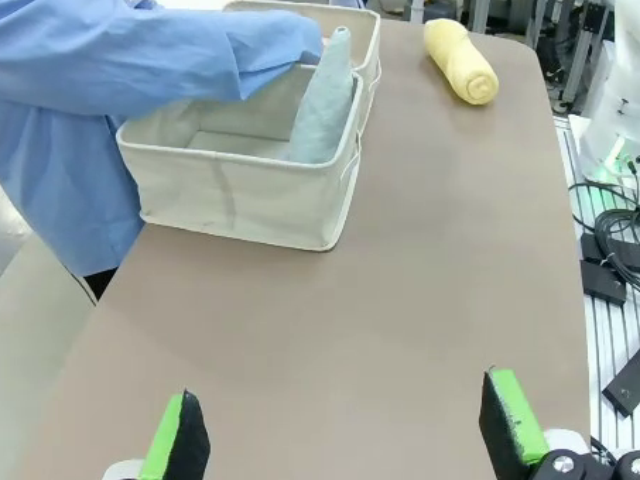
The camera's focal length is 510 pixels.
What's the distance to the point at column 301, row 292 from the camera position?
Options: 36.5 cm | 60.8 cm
60.8 cm
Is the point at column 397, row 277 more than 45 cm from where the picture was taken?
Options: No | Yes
Yes
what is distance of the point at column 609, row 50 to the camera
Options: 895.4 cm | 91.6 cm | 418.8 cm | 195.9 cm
195.9 cm
